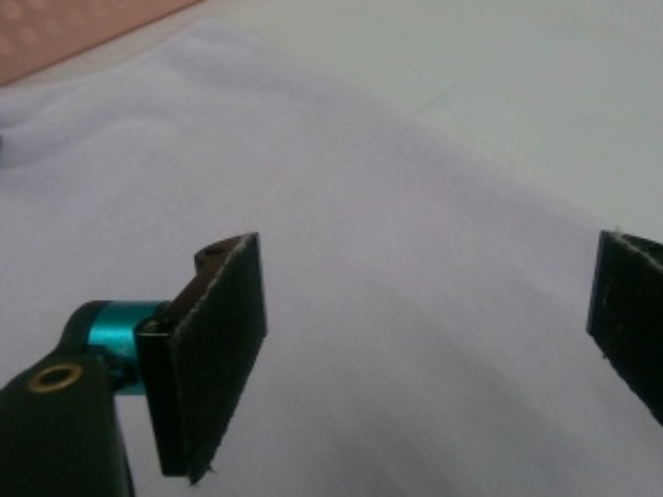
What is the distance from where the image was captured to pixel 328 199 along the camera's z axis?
0.696ft

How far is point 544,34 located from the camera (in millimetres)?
274

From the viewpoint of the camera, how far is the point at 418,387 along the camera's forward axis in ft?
0.498

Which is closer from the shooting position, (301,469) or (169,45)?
(301,469)

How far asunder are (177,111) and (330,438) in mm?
203

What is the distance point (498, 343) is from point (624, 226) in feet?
0.244

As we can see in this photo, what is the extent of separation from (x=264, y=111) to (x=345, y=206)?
89mm

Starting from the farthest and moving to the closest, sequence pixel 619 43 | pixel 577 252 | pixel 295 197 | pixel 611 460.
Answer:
pixel 619 43 → pixel 295 197 → pixel 577 252 → pixel 611 460

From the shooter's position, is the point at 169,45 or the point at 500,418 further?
the point at 169,45

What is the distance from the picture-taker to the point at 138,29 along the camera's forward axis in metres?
0.347

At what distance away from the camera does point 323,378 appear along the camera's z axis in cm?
15.9

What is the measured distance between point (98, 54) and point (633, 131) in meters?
0.327

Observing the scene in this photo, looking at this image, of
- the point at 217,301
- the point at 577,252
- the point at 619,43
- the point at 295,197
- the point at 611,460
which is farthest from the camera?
the point at 619,43

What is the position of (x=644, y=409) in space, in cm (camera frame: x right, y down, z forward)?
(9.4, 4.8, 13.5)

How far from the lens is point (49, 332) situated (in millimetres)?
190

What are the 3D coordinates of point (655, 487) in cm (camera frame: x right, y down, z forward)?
(8.8, 6.5, 12.3)

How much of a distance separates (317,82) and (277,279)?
13.6 cm

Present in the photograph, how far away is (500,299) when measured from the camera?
0.167m

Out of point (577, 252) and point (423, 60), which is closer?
point (577, 252)

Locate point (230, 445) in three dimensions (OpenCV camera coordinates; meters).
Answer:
(-0.030, 0.060, 0.151)

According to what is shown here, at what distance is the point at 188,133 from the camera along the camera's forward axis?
0.852 feet

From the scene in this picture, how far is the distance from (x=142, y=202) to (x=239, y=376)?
0.162 m

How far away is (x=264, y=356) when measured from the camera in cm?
16.8
